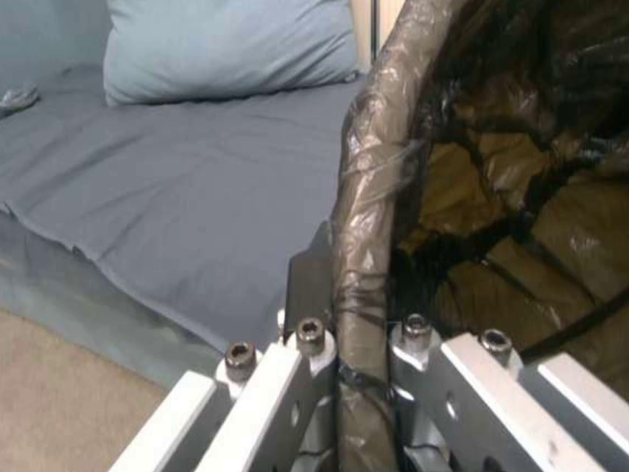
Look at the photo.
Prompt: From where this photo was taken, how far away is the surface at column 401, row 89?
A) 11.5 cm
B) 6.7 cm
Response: A

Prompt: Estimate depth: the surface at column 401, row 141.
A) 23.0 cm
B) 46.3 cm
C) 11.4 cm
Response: C

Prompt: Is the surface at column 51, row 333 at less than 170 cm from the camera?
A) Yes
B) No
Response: A

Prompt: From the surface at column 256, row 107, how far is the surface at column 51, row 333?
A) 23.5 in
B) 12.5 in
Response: A

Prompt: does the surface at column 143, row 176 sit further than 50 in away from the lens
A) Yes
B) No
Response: B

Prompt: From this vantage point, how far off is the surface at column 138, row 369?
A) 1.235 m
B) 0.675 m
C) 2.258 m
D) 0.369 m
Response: B

